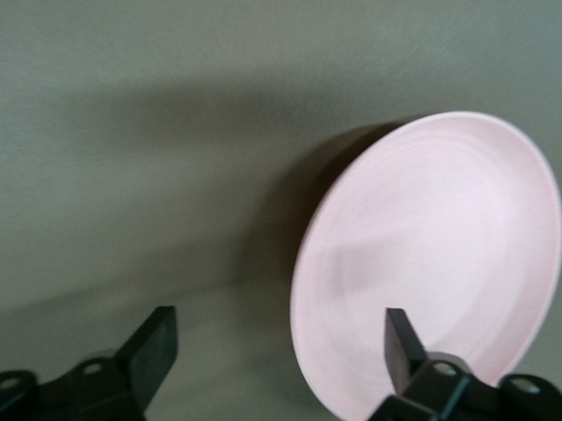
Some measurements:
the pink plate @ (439, 227) distance from fingertips (cm)	13.7
